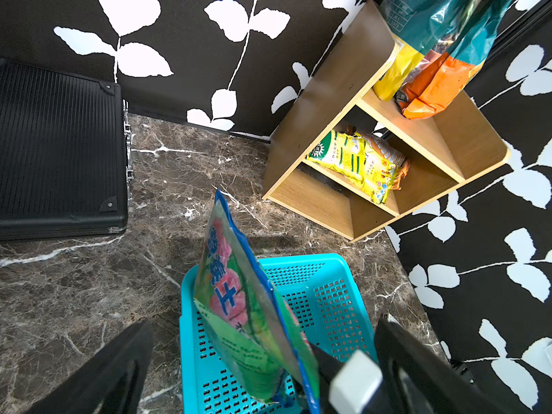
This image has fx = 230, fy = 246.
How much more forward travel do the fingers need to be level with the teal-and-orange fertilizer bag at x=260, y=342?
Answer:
The forward offset of the teal-and-orange fertilizer bag at x=260, y=342 from the gripper's fingertips along the tool axis is 64 mm.
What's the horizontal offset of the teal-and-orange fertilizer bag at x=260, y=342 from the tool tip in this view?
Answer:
With respect to the gripper tips, the lateral displacement of the teal-and-orange fertilizer bag at x=260, y=342 is 4 mm to the left.
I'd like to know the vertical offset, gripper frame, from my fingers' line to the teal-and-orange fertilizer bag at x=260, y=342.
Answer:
Aligning the fingers with the teal-and-orange fertilizer bag at x=260, y=342, as seen in the wrist camera, takes a vertical move of 103 mm down.
